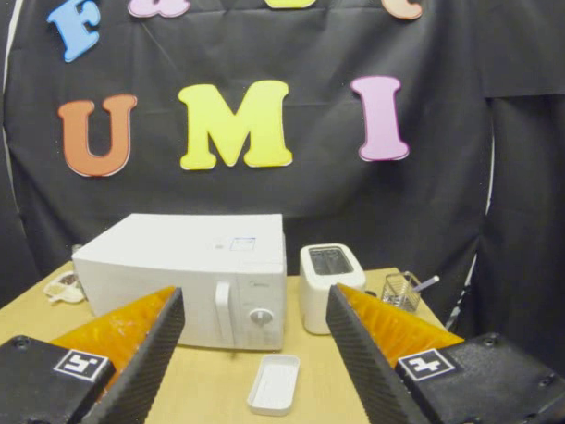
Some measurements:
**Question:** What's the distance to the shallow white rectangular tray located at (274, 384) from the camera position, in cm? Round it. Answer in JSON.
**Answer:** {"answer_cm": 46}

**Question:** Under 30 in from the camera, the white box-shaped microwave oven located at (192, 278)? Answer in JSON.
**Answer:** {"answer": true}

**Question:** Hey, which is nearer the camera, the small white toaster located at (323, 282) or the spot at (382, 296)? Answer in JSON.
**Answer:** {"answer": "small white toaster located at (323, 282)"}

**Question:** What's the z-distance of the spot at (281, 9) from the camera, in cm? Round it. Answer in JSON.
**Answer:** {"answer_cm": 77}

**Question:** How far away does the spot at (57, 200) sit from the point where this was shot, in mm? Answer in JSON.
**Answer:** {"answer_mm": 865}

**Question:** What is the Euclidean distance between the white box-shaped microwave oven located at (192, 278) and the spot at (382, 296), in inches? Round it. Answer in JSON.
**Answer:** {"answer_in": 20}

